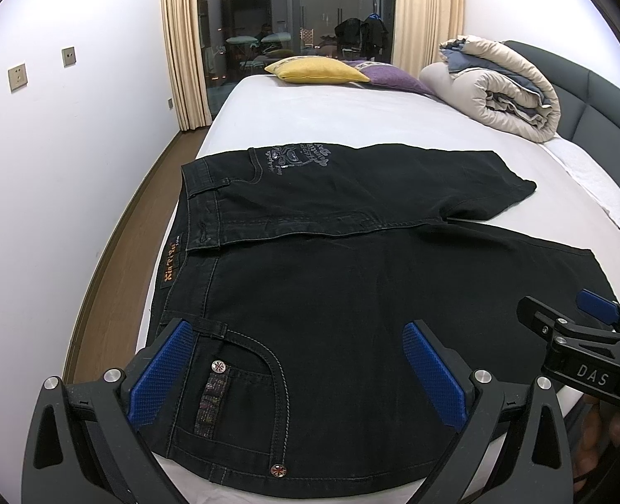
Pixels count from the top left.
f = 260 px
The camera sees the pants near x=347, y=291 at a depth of 8.9 inches.
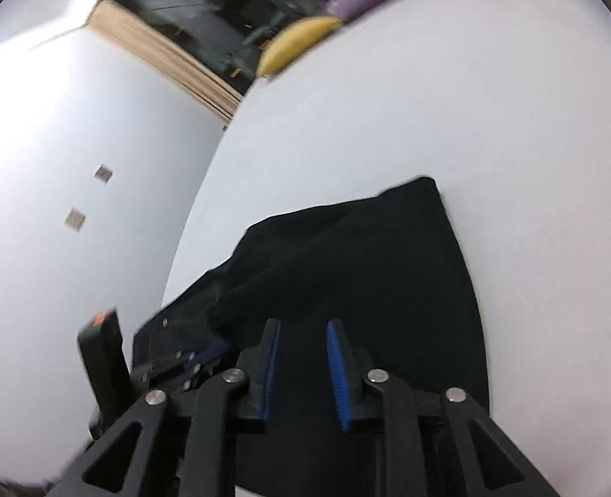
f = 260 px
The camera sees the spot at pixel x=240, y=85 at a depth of 96.1 inches.
